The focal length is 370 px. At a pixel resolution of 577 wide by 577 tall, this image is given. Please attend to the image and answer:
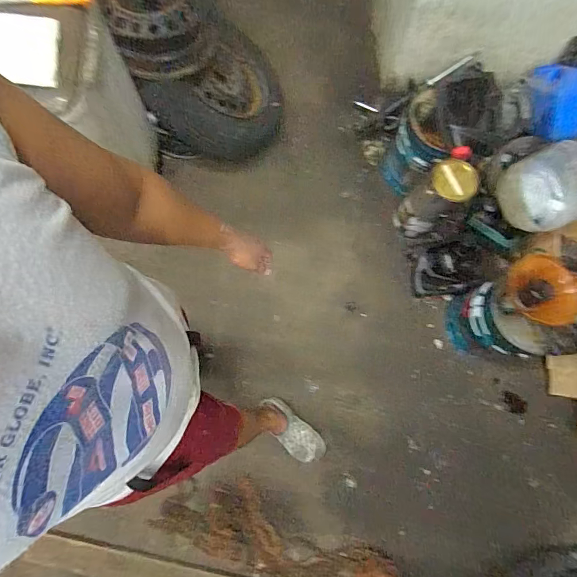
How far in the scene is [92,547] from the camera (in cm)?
127.0

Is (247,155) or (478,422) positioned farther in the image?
(247,155)

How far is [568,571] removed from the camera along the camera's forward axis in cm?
114.5

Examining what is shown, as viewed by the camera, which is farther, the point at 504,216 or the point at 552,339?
the point at 504,216

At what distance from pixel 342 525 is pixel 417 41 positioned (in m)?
1.90

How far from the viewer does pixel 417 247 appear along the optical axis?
1554 millimetres

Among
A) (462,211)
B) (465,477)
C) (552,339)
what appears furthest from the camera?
(462,211)

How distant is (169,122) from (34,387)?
1.43m

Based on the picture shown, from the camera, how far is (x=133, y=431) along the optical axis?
0.39 m

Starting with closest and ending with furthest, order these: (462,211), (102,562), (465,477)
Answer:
(102,562)
(465,477)
(462,211)

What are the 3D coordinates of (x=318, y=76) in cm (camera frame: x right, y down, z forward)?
(13.6, -92.8, 162.5)

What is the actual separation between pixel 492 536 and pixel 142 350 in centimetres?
150.9

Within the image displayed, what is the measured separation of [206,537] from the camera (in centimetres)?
131.5

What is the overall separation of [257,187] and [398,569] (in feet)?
5.19

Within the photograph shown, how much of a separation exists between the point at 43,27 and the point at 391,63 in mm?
1323

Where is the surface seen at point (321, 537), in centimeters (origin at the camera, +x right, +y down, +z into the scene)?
(12.1, 88.6, 132.1)

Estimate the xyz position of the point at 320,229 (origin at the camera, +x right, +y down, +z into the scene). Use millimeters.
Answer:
(147, -264, 1641)

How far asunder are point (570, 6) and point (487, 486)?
180.6 cm

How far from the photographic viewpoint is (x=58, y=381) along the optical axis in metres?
0.26

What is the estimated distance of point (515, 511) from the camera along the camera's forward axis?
132.7 centimetres

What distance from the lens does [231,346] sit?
1474mm

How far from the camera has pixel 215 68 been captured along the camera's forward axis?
4.513 feet

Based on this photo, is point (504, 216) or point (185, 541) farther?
point (504, 216)
